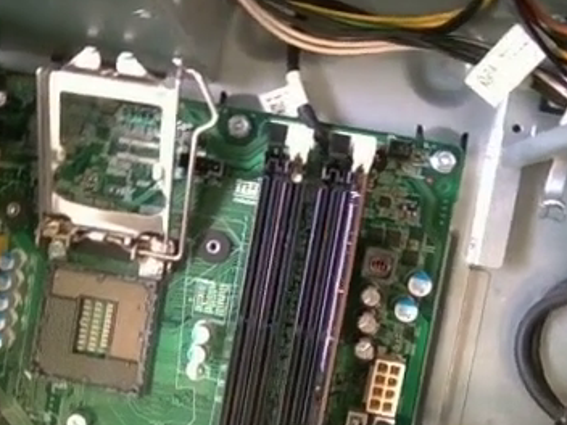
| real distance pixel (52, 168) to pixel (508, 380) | 18 cm. |
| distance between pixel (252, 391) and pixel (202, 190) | 7 cm. |
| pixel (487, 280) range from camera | 24 cm. |
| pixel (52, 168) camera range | 22 cm. |
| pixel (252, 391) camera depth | 22 cm. |
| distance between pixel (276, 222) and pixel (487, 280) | 8 cm. |
